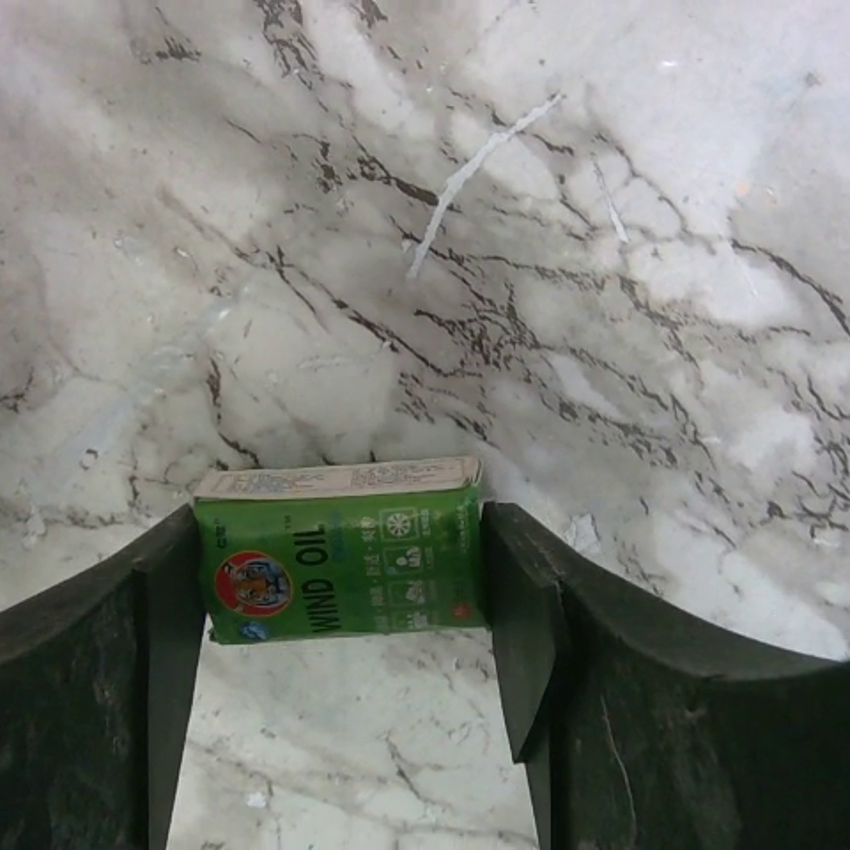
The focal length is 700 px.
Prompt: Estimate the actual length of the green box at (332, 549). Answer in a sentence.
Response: The physical length of the green box at (332, 549) comes to roughly 0.052 m.

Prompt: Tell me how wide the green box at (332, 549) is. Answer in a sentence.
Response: For the green box at (332, 549), the width is 0.033 m.

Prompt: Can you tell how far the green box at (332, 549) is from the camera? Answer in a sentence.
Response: The green box at (332, 549) appears at a camera distance of 0.129 m.

